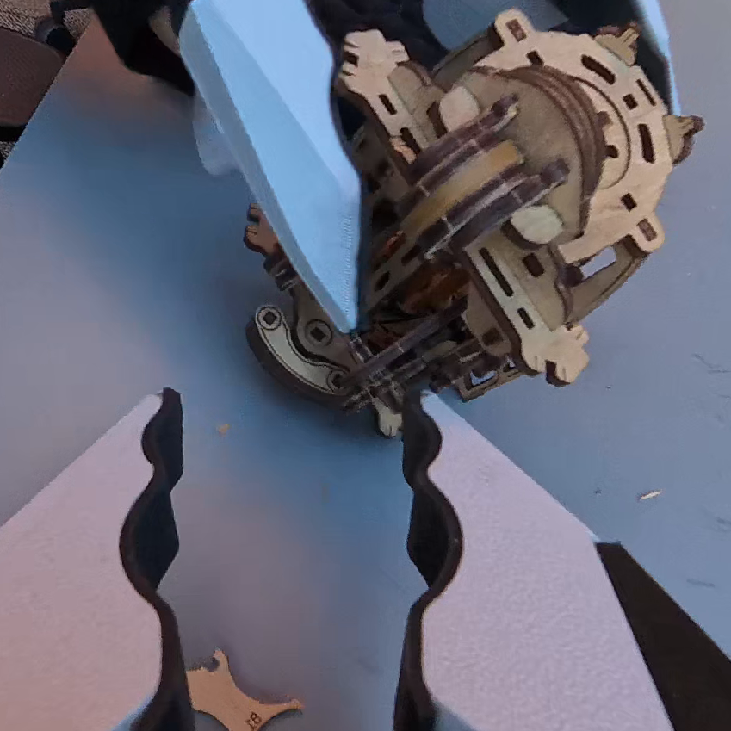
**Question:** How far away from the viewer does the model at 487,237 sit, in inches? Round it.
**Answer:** The depth is 5 in.

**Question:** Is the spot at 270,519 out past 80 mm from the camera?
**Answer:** Yes

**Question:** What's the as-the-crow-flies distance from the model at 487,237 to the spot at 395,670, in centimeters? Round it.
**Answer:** Approximately 10 cm.

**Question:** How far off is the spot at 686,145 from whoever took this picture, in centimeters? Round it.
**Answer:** Estimated at 16 cm.

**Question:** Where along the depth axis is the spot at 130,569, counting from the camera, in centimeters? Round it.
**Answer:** 8 cm.

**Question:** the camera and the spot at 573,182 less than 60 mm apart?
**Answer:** No

